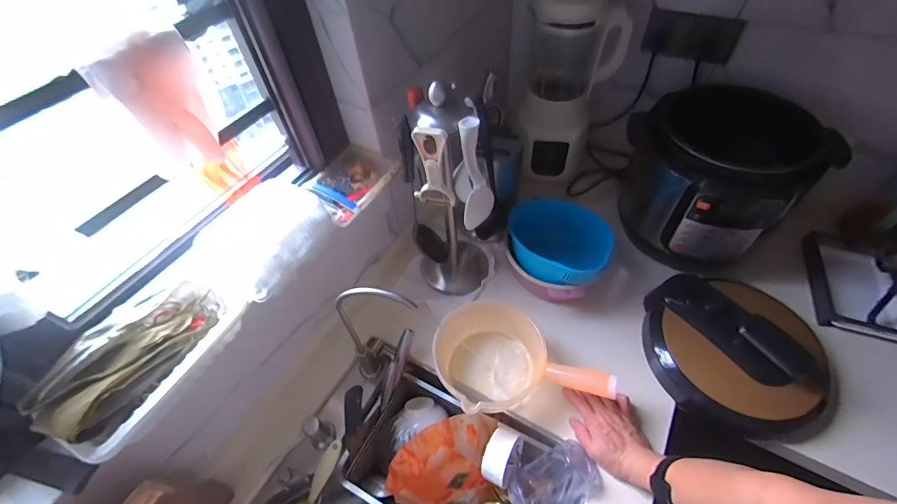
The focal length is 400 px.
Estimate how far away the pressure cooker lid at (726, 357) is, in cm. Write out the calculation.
Opposite edges: (642, 304), (836, 398)
Actual size ≈ 37.1 cm
Size in pixels = sqrt((836 - 642)^2 + (398 - 304)^2) = 216 px
Depth = focal length * actual size / size in pixels = 400 * 37.1 / 216 = 68.7 cm
